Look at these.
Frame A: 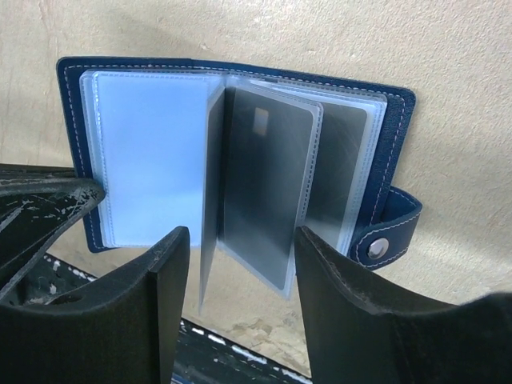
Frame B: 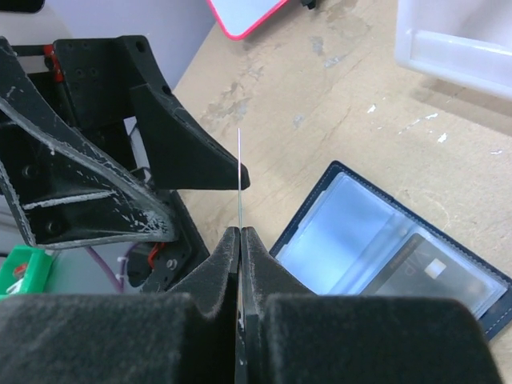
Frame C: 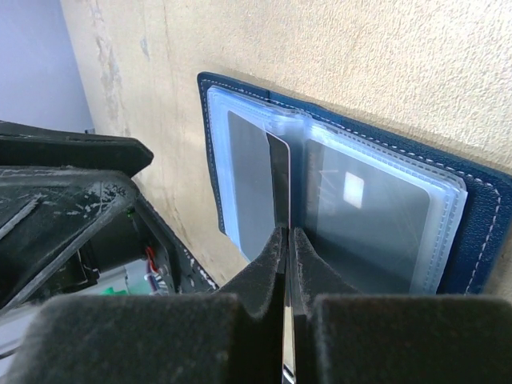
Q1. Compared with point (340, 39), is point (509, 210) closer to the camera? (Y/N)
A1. Y.

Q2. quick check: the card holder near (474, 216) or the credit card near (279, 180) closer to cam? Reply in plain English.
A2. The card holder is nearer the lens.

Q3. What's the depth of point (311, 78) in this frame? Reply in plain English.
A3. Looks like 12.8 cm.

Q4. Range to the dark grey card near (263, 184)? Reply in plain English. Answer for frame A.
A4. Its depth is about 16.1 cm.

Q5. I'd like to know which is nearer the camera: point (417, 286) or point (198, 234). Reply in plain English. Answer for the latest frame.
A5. point (417, 286)

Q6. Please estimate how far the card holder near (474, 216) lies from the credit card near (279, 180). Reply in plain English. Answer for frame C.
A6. I get 8.0 cm.

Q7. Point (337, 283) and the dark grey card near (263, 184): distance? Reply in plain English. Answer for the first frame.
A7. Close to 8.2 cm.

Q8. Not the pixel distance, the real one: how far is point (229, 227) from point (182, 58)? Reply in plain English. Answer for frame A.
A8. Just about 8.8 cm.

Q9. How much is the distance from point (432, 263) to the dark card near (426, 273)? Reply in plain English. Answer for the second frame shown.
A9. It comes to 0.8 cm.

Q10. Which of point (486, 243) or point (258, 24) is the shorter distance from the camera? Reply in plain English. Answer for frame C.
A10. Point (486, 243) sits closer.

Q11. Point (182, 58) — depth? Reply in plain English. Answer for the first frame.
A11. Close to 17.2 cm.

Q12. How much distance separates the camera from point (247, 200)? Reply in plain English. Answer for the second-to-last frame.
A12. That's 38.6 cm.

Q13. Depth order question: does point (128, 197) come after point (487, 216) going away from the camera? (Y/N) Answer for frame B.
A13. N.

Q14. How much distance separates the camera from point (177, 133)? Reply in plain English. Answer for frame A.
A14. Looks like 16.2 cm.

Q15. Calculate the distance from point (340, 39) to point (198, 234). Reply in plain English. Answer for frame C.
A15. I'd say 22.2 cm.

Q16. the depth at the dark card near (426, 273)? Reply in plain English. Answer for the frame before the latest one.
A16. Somewhere near 22.4 cm.

